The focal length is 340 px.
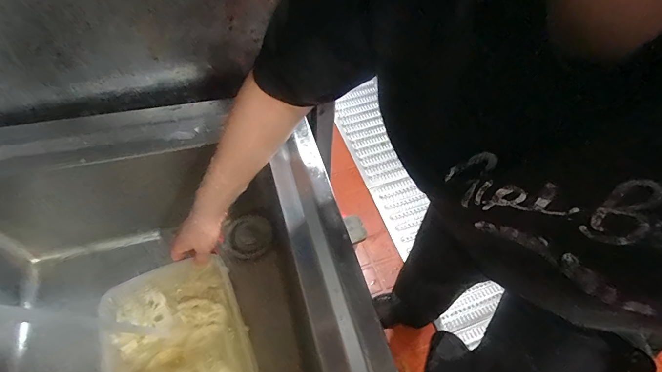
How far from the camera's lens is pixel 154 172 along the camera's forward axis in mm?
485

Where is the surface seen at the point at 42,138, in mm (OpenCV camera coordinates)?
(-363, -59, 432)

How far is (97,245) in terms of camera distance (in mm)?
570

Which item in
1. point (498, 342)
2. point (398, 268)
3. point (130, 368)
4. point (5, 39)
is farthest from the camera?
point (398, 268)

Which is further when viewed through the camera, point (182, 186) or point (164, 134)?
point (182, 186)

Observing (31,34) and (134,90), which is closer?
(31,34)

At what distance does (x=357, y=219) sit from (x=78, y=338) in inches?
24.45

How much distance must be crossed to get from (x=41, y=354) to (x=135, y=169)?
29.2 centimetres

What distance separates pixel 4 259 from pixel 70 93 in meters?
0.273

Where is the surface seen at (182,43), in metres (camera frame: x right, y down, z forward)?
(-0.196, -0.188, 0.453)

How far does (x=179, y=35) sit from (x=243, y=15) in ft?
0.280

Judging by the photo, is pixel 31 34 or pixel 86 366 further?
pixel 86 366

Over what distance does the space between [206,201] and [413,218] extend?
37.69 inches

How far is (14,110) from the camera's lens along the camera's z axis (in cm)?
43.0

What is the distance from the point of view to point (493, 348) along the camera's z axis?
0.510 meters

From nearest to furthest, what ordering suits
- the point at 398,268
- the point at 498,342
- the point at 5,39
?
the point at 5,39 → the point at 498,342 → the point at 398,268

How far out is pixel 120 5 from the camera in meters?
0.382

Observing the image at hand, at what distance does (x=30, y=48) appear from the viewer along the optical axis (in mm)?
386

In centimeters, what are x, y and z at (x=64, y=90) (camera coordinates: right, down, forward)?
(-33.9, -12.2, 43.7)

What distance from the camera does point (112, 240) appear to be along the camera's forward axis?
57.3 cm

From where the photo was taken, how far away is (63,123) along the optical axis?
0.447 metres

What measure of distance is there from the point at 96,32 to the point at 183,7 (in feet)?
0.333

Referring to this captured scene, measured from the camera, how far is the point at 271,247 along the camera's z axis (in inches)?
24.62
